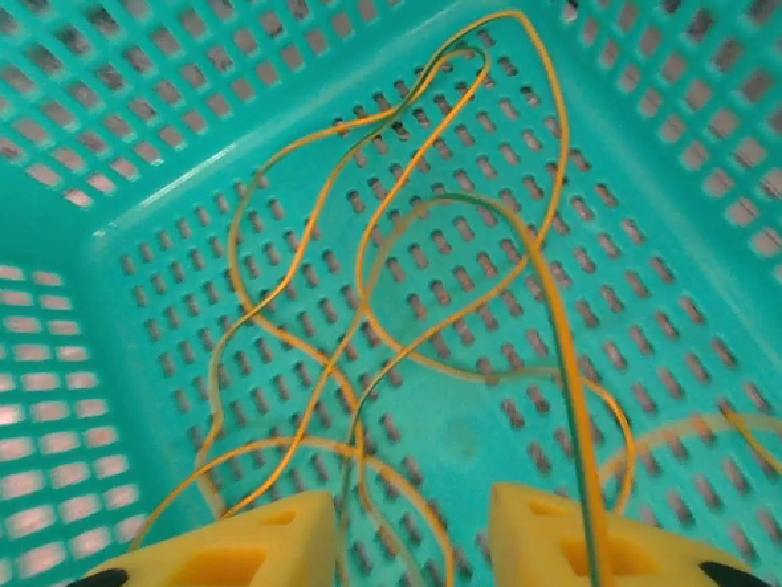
Lining my fingers up with the teal basket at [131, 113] takes a sideways move of 0.094 meters to the left.
As shown by the wrist cam, the gripper reaches the teal basket in aim by moving up.
